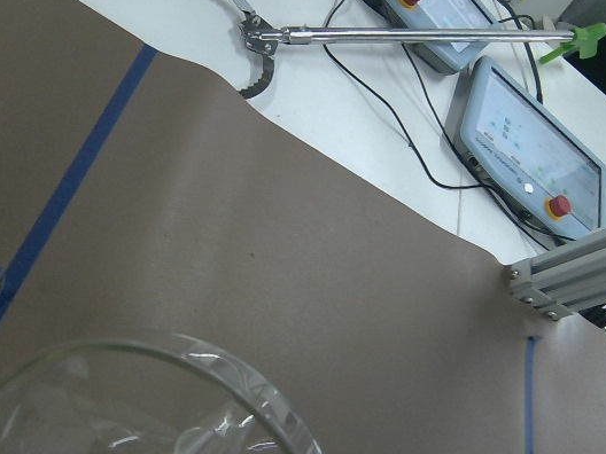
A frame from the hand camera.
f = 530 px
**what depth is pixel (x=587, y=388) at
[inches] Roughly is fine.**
It's roughly 20 inches from the lens.

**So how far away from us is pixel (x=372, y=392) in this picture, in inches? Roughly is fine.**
It's 14 inches away.

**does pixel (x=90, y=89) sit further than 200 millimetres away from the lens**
yes

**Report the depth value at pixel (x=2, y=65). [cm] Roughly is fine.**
Depth: 31 centimetres.

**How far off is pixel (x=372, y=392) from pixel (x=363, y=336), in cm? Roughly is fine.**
Straight line: 4 centimetres.

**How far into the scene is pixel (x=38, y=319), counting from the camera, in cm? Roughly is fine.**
Close to 26 centimetres.

